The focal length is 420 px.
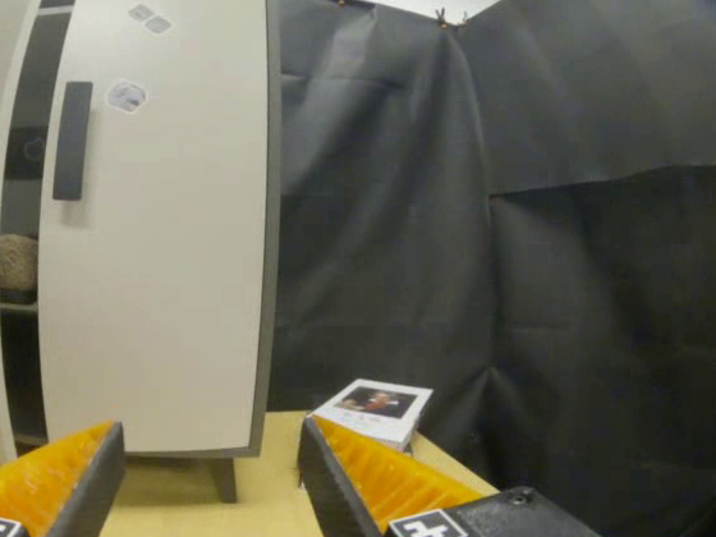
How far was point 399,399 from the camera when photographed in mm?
761

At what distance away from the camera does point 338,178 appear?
1.073 meters

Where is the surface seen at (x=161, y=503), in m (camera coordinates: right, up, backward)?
(-0.224, -0.361, -0.414)

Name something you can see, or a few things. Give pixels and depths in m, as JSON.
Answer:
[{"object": "book", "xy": [371, 405], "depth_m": 0.723}]

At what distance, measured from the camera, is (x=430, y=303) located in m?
1.183

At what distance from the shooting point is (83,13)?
307 mm

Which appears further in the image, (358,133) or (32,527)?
(358,133)

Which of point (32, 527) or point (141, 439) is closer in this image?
point (32, 527)

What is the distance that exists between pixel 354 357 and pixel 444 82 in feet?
3.196

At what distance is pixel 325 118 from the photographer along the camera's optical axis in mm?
1053

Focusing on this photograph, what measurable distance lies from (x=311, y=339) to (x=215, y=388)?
660 mm

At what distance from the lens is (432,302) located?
118.5 cm

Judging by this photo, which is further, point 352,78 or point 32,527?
point 352,78

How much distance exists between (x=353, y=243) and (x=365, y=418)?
0.569 metres

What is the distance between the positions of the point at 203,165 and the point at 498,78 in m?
1.057

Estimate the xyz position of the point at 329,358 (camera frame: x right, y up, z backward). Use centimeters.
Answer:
(-6.9, -27.8, -110.3)

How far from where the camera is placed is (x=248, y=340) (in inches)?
17.55

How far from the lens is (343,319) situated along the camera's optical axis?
1.109m
